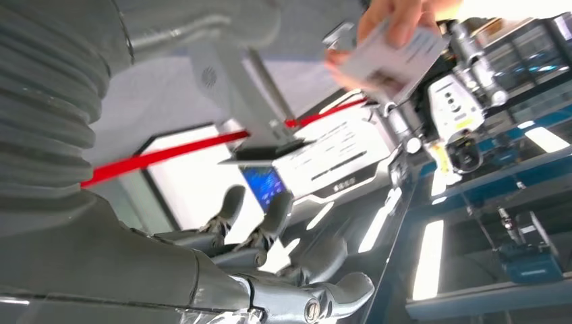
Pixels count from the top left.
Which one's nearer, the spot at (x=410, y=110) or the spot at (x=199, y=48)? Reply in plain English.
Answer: Comparing the spot at (x=410, y=110) with the spot at (x=199, y=48), the nearer to the camera is the spot at (x=199, y=48).
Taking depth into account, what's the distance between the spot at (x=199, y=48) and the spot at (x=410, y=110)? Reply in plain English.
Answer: Between the spot at (x=199, y=48) and the spot at (x=410, y=110), the distance is 1.33 metres.
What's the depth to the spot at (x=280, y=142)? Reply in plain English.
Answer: The spot at (x=280, y=142) is at a depth of 1.37 metres.
